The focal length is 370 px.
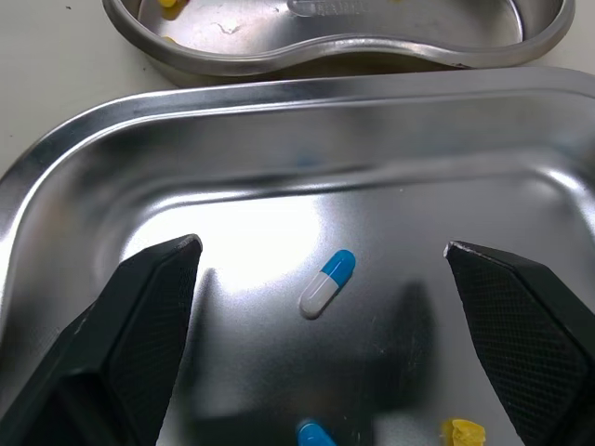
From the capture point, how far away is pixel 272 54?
119mm

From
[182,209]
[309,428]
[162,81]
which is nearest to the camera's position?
[309,428]

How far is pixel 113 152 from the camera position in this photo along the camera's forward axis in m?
0.11

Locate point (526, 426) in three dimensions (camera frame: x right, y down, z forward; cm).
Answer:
(4.3, 3.8, 6.8)

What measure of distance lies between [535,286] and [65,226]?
117 millimetres

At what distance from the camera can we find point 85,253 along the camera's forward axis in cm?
10.7

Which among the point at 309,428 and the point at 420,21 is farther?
the point at 420,21

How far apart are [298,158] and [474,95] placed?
0.06m

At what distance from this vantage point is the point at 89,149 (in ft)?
0.34

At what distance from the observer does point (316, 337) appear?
0.358ft

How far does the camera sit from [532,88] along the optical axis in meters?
0.12

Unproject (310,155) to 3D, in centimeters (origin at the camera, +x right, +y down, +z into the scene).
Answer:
(0.4, -2.3, 12.1)

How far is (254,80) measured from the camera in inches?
4.90

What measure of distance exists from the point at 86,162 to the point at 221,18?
98 mm

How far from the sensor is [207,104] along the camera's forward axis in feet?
0.35

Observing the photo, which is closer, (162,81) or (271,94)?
(271,94)

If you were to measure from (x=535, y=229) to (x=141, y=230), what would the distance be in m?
0.13

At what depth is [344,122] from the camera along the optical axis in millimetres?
115

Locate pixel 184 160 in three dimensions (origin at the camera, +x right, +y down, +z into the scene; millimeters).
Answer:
(-36, -20, 114)

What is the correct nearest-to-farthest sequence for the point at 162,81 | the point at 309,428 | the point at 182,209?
the point at 309,428
the point at 182,209
the point at 162,81

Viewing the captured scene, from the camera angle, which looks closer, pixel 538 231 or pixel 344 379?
pixel 344 379

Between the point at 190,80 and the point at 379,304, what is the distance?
103 mm

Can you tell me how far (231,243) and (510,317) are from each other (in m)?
0.08
